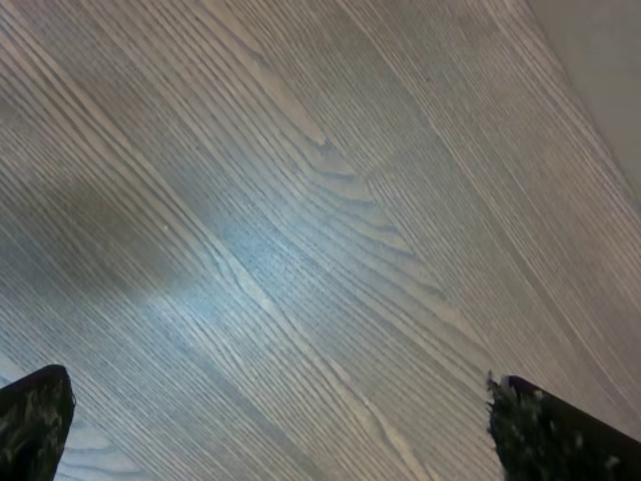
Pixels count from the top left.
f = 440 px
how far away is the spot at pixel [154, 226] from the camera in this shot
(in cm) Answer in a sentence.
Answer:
I'd say 31 cm.
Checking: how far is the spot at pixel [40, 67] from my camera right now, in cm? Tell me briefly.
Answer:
28 cm from the camera.
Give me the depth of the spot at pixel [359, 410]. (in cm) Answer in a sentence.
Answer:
I'd say 39 cm.
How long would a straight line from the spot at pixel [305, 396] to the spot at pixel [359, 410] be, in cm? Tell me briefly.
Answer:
Around 6 cm.
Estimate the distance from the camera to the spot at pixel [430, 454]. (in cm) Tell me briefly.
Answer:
Close to 42 cm.
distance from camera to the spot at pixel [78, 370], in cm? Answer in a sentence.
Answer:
I'd estimate 30 cm.
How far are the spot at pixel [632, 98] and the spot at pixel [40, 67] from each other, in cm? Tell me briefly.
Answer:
About 52 cm.
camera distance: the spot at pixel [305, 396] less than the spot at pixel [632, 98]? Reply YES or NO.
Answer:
YES
